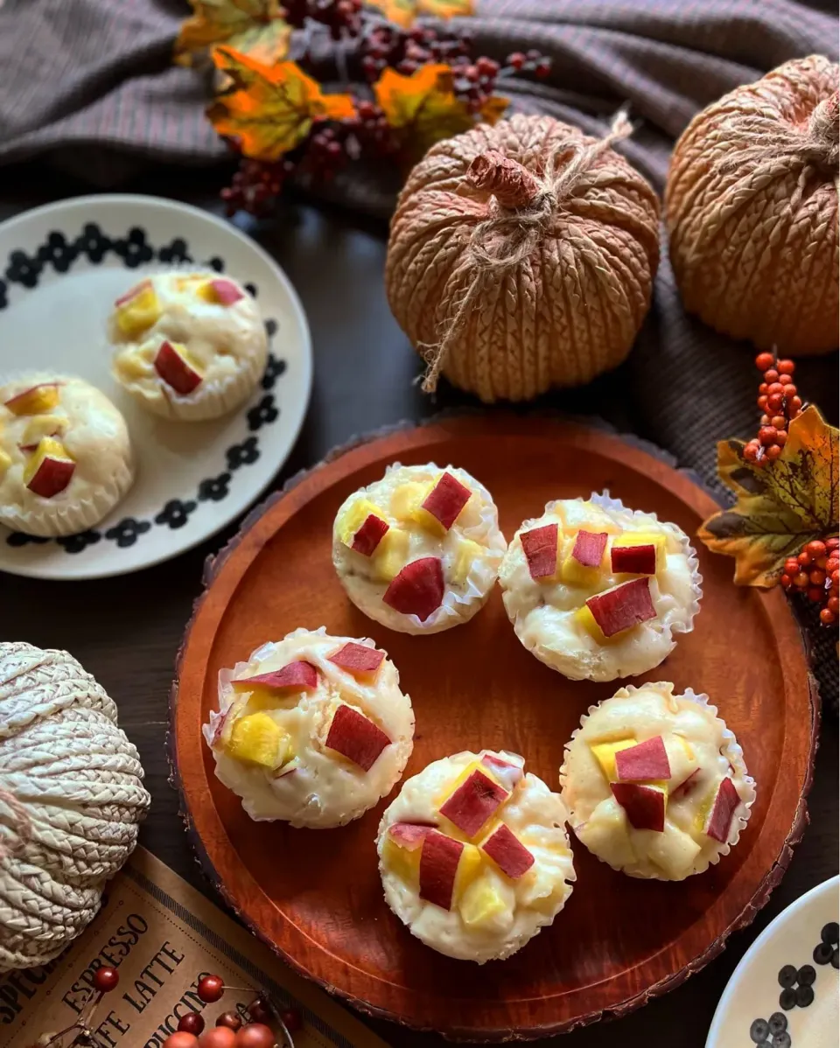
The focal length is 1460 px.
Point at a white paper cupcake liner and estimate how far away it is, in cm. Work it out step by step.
Pixel: (312, 766)
Edge pixels: (241, 799), (399, 682)
Apparent size = √((399 − 241)² + (799 − 682)²) = 197 px
Actual size ≈ 6.5 cm
Distance = focal length × actual size ÷ apparent size = 1460 × 6.5 ÷ 197 = 48.2 cm
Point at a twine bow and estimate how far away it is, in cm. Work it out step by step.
Pixel: (515, 220)
Edge pixels: (423, 387), (622, 107)
Apparent size = √((622 − 423)² + (387 − 107)²) = 344 px
Actual size ≈ 11.6 cm
Distance = focal length × actual size ÷ apparent size = 1460 × 11.6 ÷ 344 = 49.2 cm
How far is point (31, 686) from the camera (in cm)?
47.4
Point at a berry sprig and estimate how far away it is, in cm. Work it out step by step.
Pixel: (774, 408)
Edge pixels: (765, 465), (781, 360)
Apparent size = √((781 − 765)² + (465 − 360)²) = 106 px
Actual size ≈ 3.7 cm
Distance = focal length × actual size ÷ apparent size = 1460 × 3.7 ÷ 106 = 51.0 cm
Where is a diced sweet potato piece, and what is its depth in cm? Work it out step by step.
Pixel: (438, 868)
Edge pixels: (437, 905), (440, 834)
Apparent size = √((440 − 437)² + (905 − 834)²) = 71 px
Actual size ≈ 2.3 cm
Distance = focal length × actual size ÷ apparent size = 1460 × 2.3 ÷ 71 = 47.3 cm
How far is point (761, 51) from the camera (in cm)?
56.8
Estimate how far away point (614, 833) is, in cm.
47.0
